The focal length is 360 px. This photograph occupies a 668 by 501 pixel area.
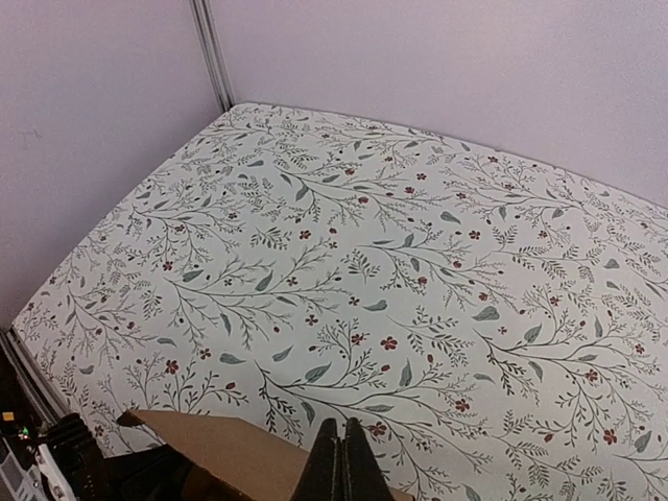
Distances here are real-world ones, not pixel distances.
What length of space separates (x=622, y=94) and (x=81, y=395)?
0.89 m

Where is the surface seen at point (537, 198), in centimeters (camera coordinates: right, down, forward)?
(31.9, -7.9, 50.0)

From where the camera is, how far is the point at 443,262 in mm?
441

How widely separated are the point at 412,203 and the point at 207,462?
444mm

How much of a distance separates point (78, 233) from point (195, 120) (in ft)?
1.25

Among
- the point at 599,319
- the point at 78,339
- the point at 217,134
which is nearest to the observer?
the point at 599,319

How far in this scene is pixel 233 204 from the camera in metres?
0.56

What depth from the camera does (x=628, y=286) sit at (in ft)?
1.24

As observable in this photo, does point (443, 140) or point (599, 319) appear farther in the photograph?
point (443, 140)

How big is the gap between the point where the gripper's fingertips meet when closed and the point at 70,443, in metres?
0.15

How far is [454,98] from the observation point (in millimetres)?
573

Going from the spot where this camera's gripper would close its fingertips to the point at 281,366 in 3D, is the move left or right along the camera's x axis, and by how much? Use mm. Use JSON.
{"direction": "left", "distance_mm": 60}

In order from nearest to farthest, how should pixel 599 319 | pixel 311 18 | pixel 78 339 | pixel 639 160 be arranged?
pixel 599 319 < pixel 78 339 < pixel 639 160 < pixel 311 18

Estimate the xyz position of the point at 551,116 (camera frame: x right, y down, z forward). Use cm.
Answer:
(36.5, -22.3, 49.7)

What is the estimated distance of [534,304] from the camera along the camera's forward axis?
0.39 meters

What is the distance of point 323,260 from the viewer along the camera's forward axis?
463 mm

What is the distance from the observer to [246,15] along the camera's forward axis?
0.63 meters

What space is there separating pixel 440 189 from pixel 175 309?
42.2 cm

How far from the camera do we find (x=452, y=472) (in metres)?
0.28

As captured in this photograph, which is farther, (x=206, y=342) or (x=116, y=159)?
(x=116, y=159)

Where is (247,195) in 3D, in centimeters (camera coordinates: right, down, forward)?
(-14.3, -8.6, 56.5)

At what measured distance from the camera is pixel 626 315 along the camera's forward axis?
1.152ft

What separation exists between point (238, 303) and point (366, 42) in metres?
0.50

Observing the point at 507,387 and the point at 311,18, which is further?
the point at 311,18

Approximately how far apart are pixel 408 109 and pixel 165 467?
0.66 meters

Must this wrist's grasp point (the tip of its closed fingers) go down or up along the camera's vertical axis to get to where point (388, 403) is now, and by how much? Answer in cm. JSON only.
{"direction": "down", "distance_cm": 10.4}

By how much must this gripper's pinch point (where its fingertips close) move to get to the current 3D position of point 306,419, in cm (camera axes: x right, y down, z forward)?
(-3.1, 11.9, 23.7)
